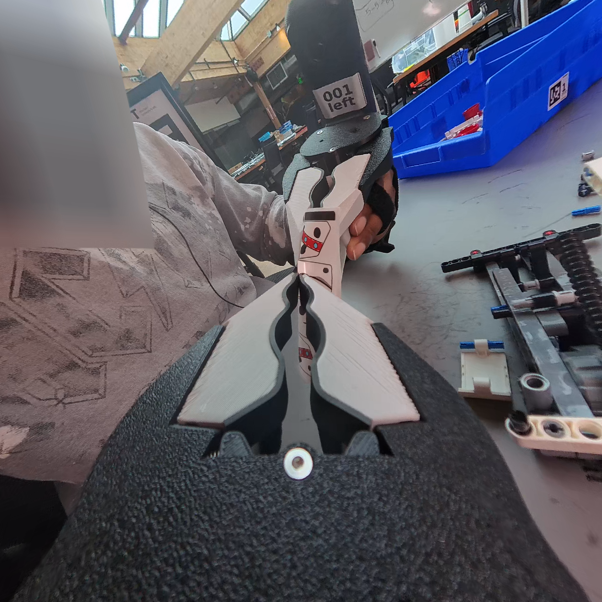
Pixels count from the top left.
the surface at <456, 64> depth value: 94.2 in
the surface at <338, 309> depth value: 4.1 in
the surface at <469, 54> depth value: 107.5 in
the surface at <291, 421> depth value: 8.2 in
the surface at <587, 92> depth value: 14.3 in
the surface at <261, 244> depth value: 18.6 in
